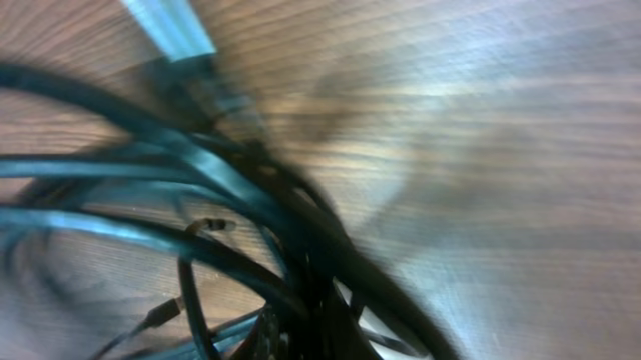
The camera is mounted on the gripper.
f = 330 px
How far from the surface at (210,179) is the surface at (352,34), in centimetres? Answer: 13.9 centimetres
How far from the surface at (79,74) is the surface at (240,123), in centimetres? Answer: 17.3 centimetres
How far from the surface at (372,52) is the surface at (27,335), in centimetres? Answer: 51.6 centimetres
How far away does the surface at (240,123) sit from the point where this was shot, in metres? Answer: 0.223 metres
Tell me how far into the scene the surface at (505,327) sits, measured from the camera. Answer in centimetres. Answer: 17.8 centimetres
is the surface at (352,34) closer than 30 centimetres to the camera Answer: yes
